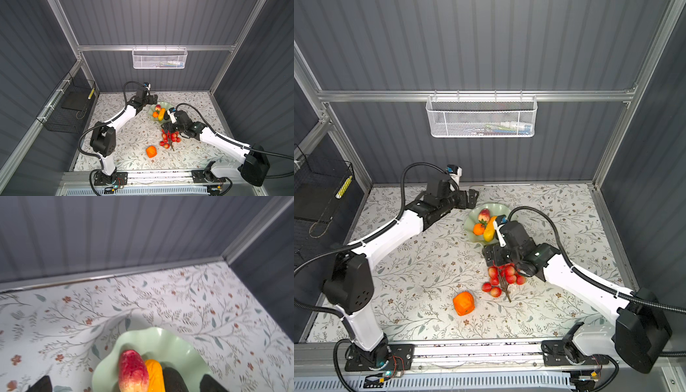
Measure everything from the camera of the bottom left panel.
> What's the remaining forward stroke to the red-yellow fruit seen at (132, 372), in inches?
4.0 inches
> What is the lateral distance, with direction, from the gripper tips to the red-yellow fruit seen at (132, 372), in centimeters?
Right 1.3 centimeters
